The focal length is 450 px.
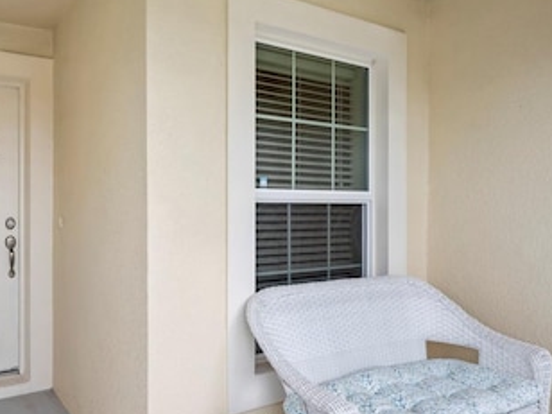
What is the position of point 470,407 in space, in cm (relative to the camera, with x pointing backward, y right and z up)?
(-184, 68, -73)

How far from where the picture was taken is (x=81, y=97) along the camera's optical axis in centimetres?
230

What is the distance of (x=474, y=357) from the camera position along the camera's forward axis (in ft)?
8.64

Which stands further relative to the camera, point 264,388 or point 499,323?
point 499,323

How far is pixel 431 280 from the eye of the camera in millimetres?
2793

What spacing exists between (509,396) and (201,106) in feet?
5.39

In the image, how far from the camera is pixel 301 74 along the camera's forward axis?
92.9 inches

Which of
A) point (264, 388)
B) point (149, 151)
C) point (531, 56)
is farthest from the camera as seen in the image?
point (531, 56)

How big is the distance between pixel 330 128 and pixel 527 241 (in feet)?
3.49

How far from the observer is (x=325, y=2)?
2289 millimetres

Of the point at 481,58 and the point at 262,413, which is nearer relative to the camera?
the point at 262,413

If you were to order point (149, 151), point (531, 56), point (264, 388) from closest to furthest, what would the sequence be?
point (149, 151), point (264, 388), point (531, 56)

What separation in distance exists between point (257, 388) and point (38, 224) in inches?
70.7

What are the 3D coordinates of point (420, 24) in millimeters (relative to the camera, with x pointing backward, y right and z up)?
(-2784, 778, 1043)

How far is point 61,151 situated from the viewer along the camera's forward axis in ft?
8.59

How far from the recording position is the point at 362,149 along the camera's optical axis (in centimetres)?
262

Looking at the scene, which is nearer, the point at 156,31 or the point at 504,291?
the point at 156,31

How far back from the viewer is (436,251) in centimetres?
277

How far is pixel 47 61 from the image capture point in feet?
9.12

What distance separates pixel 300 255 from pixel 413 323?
618 millimetres

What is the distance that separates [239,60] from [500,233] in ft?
5.15

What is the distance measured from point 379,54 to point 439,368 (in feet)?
5.13

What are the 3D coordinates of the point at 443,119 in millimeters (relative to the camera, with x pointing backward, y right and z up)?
(-2731, 881, 487)
